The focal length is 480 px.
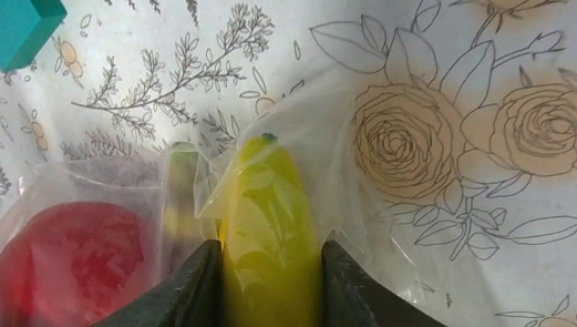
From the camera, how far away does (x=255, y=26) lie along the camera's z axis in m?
0.160

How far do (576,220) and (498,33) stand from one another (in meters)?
0.056

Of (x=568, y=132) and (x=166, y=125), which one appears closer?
(x=568, y=132)

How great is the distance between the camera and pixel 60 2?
0.665ft

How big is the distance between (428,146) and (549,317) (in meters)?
0.067

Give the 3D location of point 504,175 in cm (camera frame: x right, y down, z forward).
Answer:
(6.2, 0.4, 13.9)

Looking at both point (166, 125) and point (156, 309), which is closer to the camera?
point (156, 309)

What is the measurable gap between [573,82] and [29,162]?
0.873 feet

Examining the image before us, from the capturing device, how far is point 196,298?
96 mm

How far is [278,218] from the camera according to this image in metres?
0.126

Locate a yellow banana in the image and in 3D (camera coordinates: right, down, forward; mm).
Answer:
(265, 195), at (-6, 9, 128)

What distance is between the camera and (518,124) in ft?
0.432

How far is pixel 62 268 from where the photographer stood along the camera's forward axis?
17.9 cm

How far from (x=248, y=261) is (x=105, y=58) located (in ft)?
0.411

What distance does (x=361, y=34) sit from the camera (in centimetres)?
14.4

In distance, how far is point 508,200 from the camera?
0.463 ft

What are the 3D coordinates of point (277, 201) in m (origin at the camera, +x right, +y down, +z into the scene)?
(-0.003, 0.010, 0.128)

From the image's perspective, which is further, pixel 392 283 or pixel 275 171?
pixel 392 283
